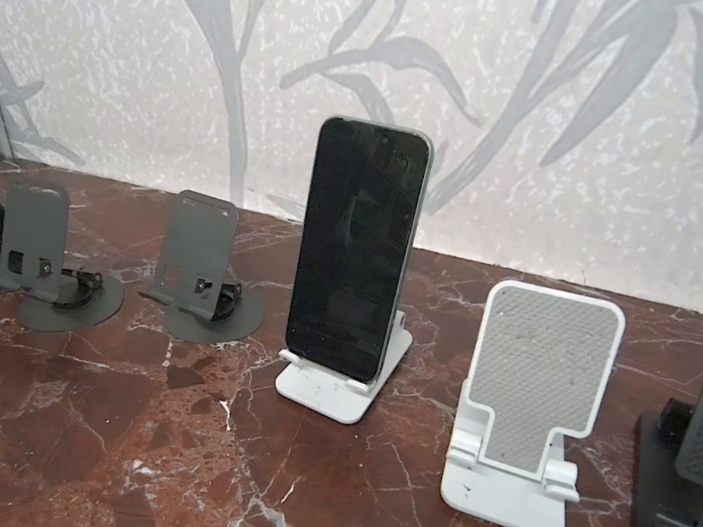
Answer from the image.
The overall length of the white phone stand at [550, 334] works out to 12.2 cm.
